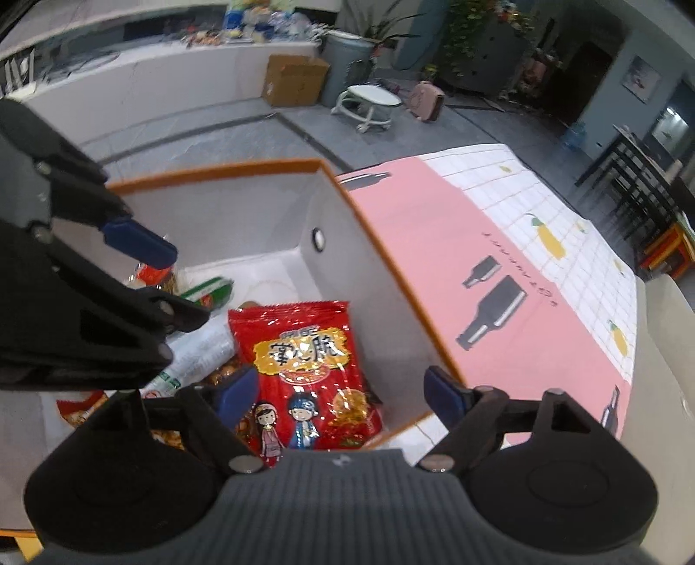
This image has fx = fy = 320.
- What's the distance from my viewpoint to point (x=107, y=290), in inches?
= 3.2
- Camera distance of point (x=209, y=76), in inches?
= 43.3
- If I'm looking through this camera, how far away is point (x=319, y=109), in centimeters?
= 142.7
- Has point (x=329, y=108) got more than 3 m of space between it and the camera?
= no
